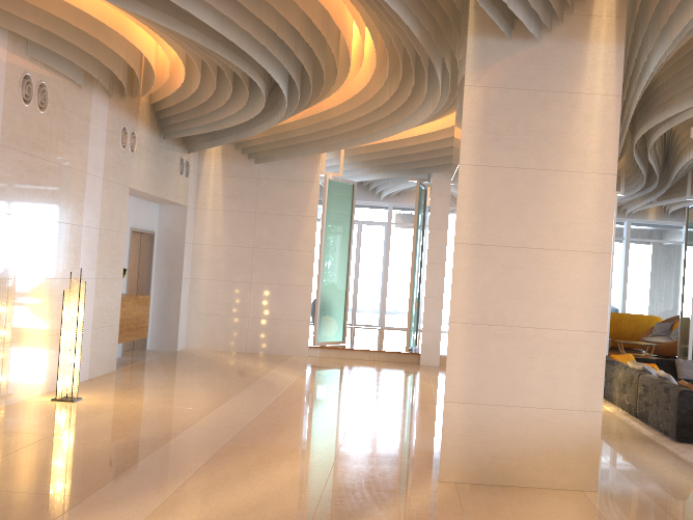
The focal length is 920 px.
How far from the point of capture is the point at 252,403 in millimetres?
10841

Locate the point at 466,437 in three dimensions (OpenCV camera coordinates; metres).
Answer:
(0.94, 1.39, 7.18)

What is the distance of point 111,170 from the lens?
12.5m

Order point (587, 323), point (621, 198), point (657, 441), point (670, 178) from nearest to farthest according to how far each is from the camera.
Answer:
1. point (587, 323)
2. point (657, 441)
3. point (670, 178)
4. point (621, 198)

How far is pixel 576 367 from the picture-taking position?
7132 mm

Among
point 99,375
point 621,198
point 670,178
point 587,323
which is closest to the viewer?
point 587,323

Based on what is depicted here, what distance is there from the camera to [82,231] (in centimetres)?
1154

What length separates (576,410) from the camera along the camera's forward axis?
23.4 ft

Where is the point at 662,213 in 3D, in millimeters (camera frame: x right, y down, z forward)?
(8248, -1220, 23536)

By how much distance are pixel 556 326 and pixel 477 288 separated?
0.69 m

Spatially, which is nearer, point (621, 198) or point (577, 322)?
point (577, 322)

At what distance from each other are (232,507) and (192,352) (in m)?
10.7

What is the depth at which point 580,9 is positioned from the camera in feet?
23.6

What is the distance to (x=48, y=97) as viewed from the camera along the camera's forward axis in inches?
402

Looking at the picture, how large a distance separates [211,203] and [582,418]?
1134 cm

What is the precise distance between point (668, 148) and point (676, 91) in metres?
5.70

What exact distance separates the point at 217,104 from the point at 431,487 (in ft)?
23.2

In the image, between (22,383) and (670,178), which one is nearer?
(22,383)

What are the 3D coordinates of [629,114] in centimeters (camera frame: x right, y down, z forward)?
(325, -167, 1039)

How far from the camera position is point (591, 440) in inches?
280

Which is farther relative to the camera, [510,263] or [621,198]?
[621,198]

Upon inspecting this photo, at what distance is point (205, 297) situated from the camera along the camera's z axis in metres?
17.3

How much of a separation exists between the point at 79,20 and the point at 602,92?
5.25 meters
